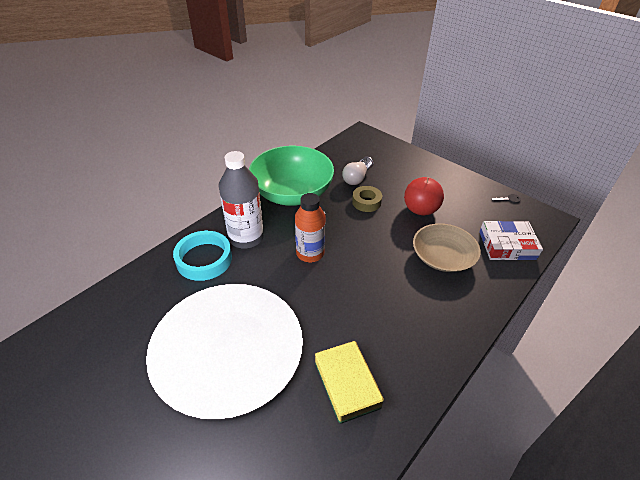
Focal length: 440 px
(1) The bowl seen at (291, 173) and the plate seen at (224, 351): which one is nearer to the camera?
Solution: plate
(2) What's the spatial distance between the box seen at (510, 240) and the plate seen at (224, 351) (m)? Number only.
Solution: 0.509
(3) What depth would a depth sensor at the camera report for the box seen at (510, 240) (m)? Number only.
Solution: 0.768
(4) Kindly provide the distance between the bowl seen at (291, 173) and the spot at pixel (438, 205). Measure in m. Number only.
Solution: 0.308
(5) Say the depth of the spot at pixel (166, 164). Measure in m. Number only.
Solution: 2.469
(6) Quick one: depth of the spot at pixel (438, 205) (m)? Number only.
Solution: 0.819
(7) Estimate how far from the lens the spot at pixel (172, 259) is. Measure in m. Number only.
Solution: 0.765
